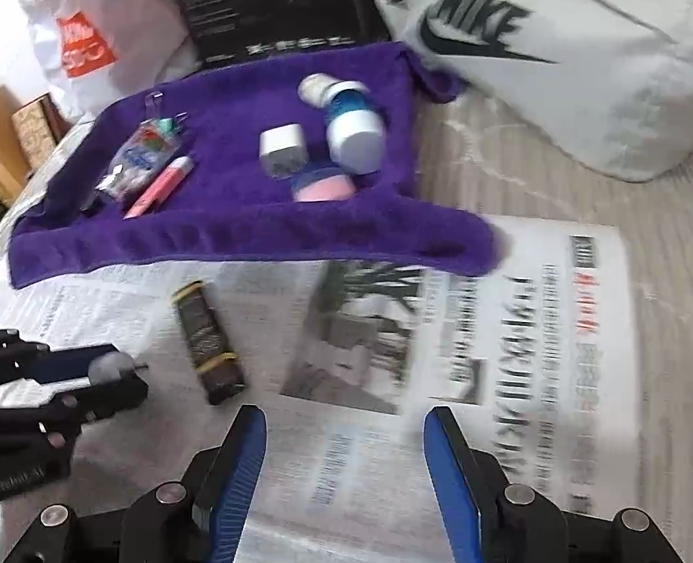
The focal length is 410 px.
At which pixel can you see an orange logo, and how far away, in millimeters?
(86, 52), 346 millimeters

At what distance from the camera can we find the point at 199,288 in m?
0.231

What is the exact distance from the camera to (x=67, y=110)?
449 mm

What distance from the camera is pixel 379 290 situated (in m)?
0.218

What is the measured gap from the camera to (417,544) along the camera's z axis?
0.429 feet

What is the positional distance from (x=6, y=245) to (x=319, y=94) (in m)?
0.394

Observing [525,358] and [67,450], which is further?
[525,358]

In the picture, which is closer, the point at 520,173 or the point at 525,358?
the point at 525,358

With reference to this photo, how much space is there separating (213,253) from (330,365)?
10.8cm

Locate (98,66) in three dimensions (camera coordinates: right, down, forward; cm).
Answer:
(-29.4, -26.6, 36.9)

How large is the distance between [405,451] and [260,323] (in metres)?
0.106

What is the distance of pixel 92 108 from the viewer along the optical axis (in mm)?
437

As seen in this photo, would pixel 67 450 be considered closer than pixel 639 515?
No

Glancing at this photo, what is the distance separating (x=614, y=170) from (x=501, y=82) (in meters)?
0.106

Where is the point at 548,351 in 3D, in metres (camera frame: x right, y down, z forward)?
(0.098, 0.033, 0.176)

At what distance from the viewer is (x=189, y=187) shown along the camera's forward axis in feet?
0.984

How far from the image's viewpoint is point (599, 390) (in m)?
0.160

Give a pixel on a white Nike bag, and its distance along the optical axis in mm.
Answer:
(568, 37), 191 mm

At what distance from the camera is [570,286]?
0.190 meters
